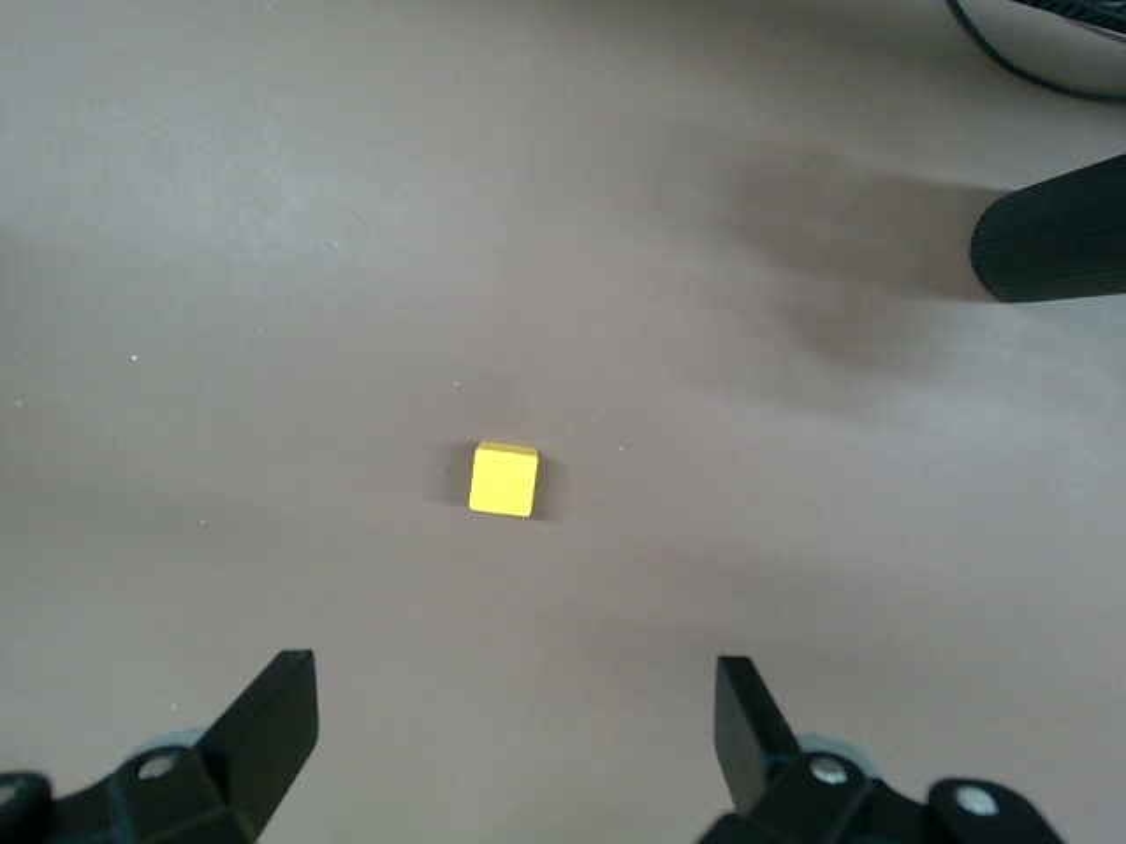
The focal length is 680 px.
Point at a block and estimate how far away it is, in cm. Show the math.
Location: (505, 477)
Opposite edges: (499, 513), (508, 444)
Size in pixels = sqrt((508 - 499)^2 + (513 - 444)^2) = 70 px
True size: about 5.6 cm
Distance = focal length * true size / size in pixels = 680 * 5.6 / 70 = 54.4 cm
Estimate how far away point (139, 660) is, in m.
0.590
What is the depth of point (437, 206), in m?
0.558
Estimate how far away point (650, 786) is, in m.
0.627
